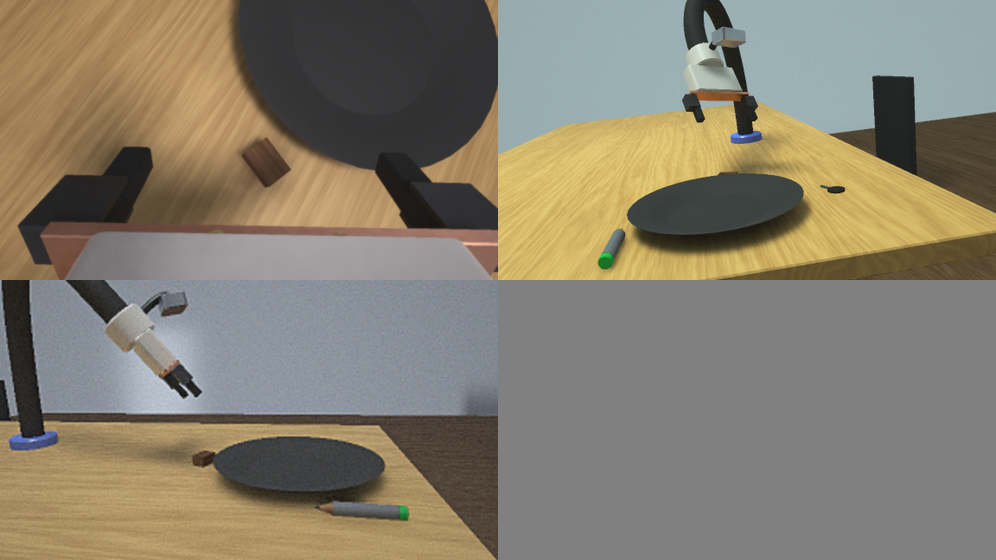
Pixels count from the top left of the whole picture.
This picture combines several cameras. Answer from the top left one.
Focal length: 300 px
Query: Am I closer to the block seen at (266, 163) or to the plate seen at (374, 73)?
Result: The block.
